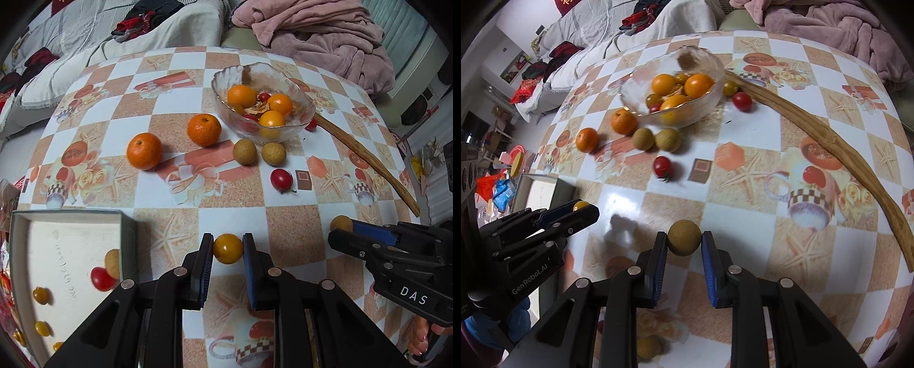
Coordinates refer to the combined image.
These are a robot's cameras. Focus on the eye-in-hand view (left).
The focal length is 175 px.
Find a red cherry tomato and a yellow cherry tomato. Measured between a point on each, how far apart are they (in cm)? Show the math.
Red cherry tomato: at (281, 178), depth: about 16.7 cm
Yellow cherry tomato: at (227, 248), depth: about 11.2 cm
Offset in the image plane: about 7.3 cm
Depth offset = 16.7 - 11.2 = 5.5 cm
Distance = sqrt(offset in the image plane^2 + depth offset^2) = sqrt(7.3^2 + 5.5^2) = 9.1 cm
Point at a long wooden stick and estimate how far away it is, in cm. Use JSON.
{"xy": [365, 159], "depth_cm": 22.0}
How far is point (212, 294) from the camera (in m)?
0.136
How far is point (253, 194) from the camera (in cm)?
17.7
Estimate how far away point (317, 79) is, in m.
0.291
